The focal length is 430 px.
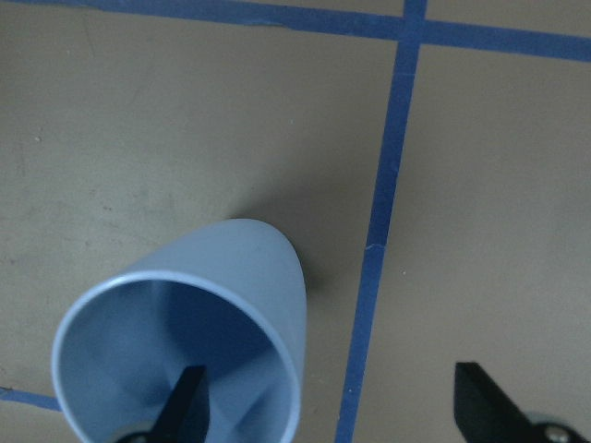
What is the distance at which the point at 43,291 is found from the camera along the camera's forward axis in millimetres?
247

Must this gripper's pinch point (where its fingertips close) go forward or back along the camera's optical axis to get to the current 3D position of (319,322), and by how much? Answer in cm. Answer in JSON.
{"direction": "forward", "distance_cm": 7.1}

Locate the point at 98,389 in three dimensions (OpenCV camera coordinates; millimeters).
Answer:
(-71, 59, 148)

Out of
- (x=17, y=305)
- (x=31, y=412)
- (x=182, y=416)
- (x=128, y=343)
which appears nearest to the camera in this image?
(x=182, y=416)

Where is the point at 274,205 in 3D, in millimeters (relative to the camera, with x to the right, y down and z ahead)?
(-13, -7, 216)

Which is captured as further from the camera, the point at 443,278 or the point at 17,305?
the point at 17,305

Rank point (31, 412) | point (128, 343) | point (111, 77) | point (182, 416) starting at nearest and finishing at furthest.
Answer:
point (182, 416), point (128, 343), point (111, 77), point (31, 412)

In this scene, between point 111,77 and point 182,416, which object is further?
point 111,77

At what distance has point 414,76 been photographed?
192 mm

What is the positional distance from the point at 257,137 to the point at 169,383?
0.117m

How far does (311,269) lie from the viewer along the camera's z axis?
0.730 feet

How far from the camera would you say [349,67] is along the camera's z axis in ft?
0.639

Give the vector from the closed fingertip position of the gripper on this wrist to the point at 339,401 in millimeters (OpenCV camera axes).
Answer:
(11, 44, 83)

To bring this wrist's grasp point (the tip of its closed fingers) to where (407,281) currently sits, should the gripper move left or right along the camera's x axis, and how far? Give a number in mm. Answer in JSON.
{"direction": "right", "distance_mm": 44}

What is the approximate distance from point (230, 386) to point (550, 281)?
0.161 m

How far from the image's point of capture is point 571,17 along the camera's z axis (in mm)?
179

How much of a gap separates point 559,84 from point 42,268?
0.281m

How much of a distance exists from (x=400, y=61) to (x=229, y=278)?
12.9 centimetres

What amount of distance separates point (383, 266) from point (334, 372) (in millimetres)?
69

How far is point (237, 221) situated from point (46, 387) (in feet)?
0.575

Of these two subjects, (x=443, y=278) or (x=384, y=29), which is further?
(x=443, y=278)

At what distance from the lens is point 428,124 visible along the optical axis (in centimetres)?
19.7

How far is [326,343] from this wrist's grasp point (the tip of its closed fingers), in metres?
0.074

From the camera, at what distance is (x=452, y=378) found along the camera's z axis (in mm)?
230

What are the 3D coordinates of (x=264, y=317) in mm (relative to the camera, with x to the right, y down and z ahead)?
(-10, 28, 118)

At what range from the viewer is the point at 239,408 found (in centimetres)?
16.8

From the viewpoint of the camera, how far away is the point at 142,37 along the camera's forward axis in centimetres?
20.2
